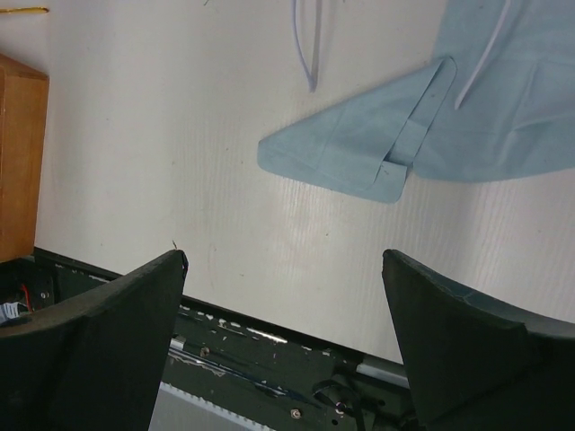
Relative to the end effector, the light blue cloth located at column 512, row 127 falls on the right.
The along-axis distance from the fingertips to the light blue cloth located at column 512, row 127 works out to 12.1 centimetres.
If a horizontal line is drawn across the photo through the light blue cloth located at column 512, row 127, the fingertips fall below it.
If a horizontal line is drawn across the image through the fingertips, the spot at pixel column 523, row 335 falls below it.
